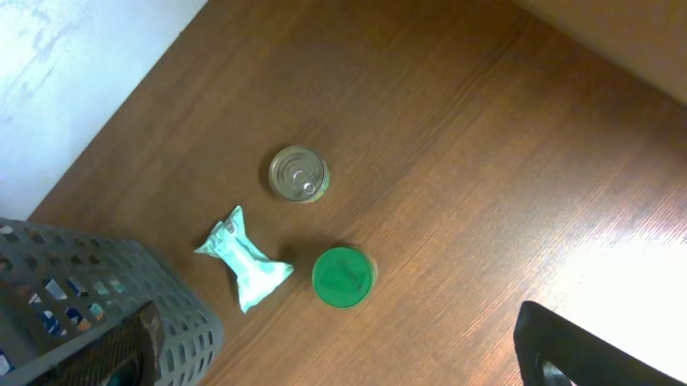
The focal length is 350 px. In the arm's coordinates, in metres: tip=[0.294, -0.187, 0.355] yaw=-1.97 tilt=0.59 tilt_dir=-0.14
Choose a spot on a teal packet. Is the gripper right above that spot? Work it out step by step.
Teal packet: pixel (261, 272)
Where the gripper would land: (390, 258)
Offset right in the picture ≈ -0.160 m
Offset up in the picture ≈ -0.017 m
Picture right, in the arm's axes = (cos(yaw), sin(yaw)) = (cos(-1.97), sin(-1.97)) = (-0.389, -0.921)
Picture up, in the arm's axes = (-sin(yaw), cos(yaw)) = (0.921, -0.389)
Move = offset right * picture right + offset up * picture up = -0.160 * (-0.389, -0.921) + (-0.017) * (0.921, -0.389) = (0.047, 0.154) m
New position = tip + move = (0.294, -0.187) + (0.047, 0.154) = (0.341, -0.033) m
Length of the move = sqrt(0.047^2 + 0.154^2) = 0.161 m
Lined up (within 0.02 m)? 0.161 >= 0.02, so no
